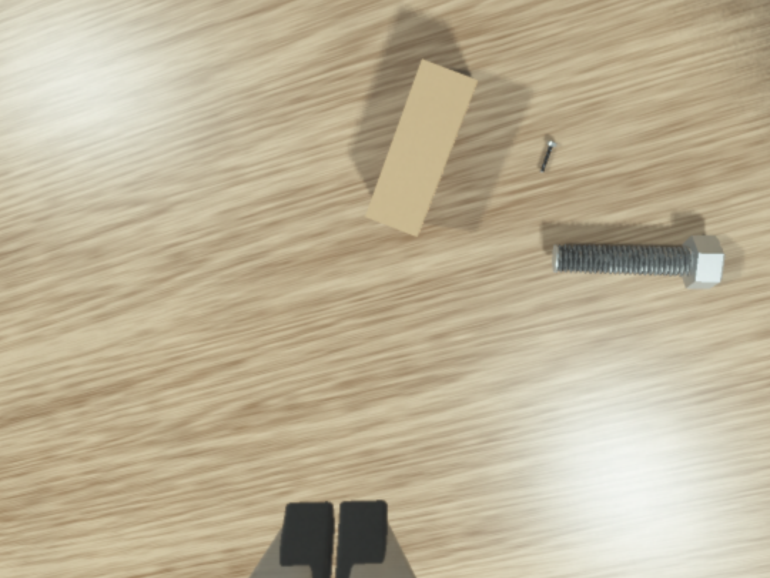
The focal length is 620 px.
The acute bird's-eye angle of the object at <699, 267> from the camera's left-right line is 0 degrees.
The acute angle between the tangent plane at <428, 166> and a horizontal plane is 0 degrees.
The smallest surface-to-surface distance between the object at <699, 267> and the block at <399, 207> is 7.0 cm.
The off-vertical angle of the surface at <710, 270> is 90 degrees.
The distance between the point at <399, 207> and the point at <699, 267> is 15.5 cm.
